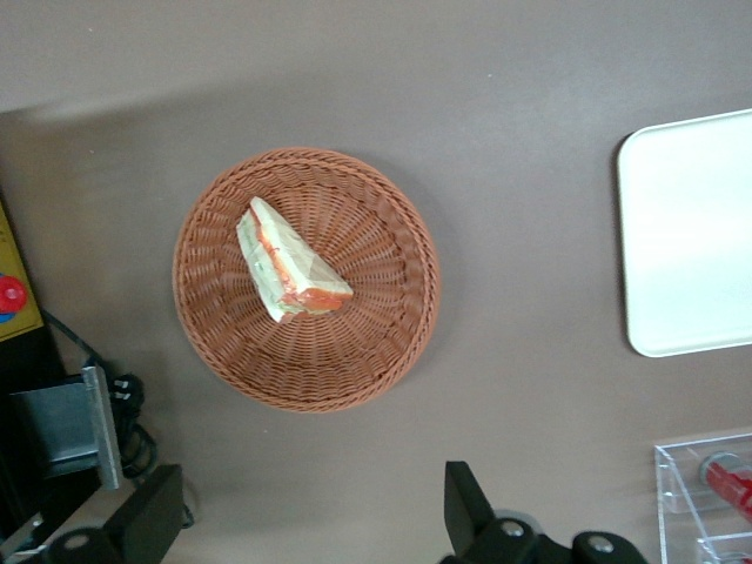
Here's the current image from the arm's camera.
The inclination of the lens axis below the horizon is 78°.
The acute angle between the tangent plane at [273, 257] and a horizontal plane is 42°.
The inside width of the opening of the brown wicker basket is 27.5 cm.
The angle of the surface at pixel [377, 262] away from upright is 86°.
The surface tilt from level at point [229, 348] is 59°.
